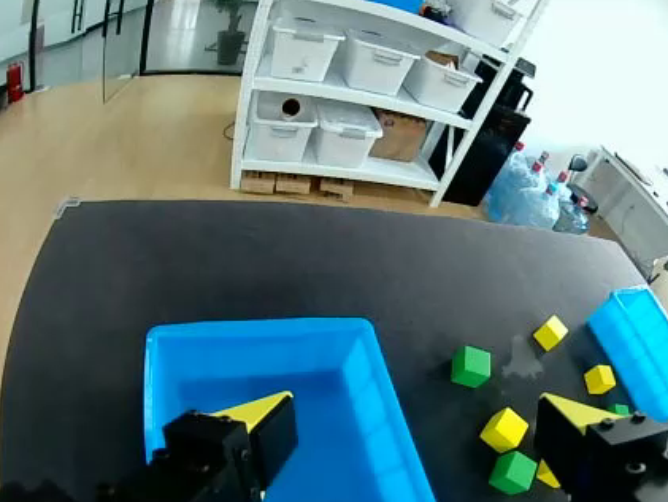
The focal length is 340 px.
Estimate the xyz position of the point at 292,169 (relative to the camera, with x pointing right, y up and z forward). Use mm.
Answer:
(-207, 386, 1560)

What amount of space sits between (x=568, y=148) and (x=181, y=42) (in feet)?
11.675

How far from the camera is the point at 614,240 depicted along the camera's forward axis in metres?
2.232

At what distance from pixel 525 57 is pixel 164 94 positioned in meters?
2.658

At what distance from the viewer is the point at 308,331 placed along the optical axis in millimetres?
241

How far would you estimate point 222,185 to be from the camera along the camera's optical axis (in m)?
1.616

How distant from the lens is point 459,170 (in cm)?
175.5

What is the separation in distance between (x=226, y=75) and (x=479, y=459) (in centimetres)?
331.0

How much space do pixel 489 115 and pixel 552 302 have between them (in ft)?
4.665

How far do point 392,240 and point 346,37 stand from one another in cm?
128.0

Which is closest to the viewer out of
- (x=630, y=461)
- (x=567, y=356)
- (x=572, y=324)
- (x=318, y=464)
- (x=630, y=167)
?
(x=630, y=461)

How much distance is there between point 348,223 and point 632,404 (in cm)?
50.2

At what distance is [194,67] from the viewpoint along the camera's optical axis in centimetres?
264.1

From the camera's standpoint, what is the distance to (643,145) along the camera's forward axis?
206.7 cm

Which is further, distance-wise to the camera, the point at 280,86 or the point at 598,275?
the point at 280,86

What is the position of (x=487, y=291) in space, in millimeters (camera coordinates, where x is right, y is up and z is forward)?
(204, -53, 409)

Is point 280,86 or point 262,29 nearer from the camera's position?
point 262,29

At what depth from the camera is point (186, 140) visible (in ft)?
5.994

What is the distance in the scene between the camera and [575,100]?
1.854 metres

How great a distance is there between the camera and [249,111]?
1.442 meters

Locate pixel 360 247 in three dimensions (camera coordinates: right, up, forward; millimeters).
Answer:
(33, 5, 416)

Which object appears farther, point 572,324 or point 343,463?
point 572,324

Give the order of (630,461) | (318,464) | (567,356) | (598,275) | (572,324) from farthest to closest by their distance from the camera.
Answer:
1. (598,275)
2. (572,324)
3. (567,356)
4. (318,464)
5. (630,461)
